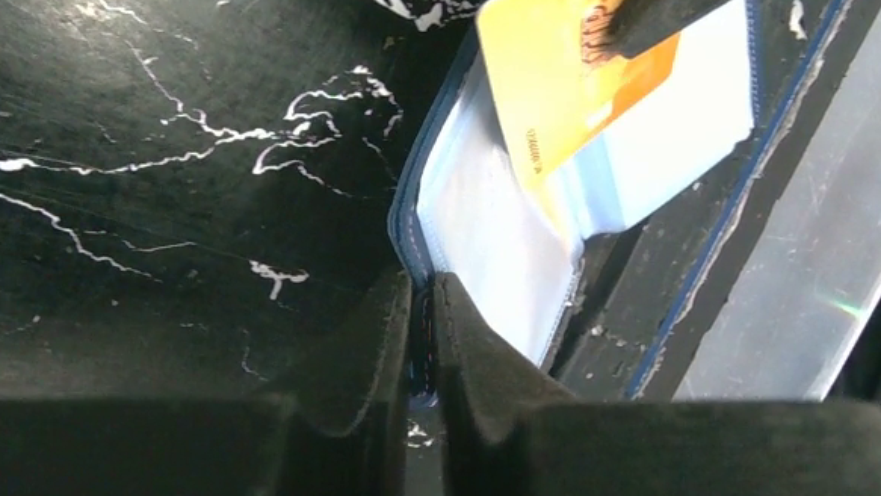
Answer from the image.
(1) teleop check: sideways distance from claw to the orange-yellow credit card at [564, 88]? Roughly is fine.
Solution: Roughly 3 cm right for the orange-yellow credit card at [564, 88].
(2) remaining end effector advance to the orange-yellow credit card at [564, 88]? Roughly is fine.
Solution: Looks like 3 cm.
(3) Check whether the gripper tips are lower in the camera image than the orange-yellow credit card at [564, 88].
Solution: Yes.
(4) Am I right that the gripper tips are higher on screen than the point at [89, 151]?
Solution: No.
